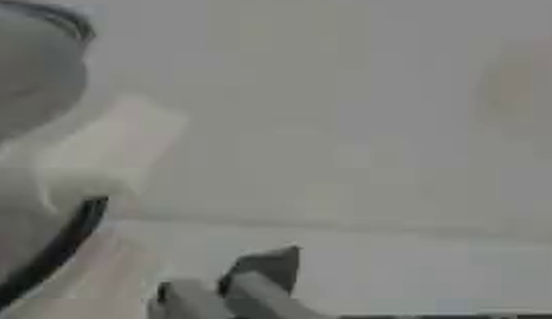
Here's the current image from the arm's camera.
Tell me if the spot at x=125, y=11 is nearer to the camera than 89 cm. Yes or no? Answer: yes
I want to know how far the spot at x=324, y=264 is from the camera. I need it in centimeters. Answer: 55 cm
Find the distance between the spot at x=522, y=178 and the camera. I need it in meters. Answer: 0.56 m
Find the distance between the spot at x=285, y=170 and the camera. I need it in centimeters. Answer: 59 cm
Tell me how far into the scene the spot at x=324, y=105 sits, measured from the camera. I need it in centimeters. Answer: 56 cm
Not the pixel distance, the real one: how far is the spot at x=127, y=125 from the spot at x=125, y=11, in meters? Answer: 0.33 m
